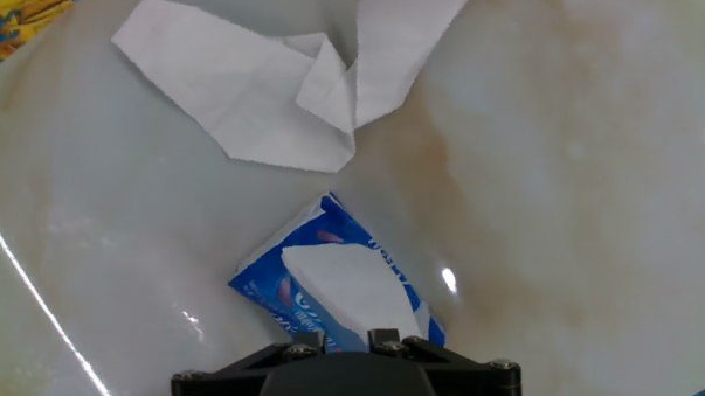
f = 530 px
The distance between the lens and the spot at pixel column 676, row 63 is 359 millimeters.
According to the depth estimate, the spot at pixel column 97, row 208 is 428 millimeters from the camera.
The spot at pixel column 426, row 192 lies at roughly 394 millimeters from the camera.
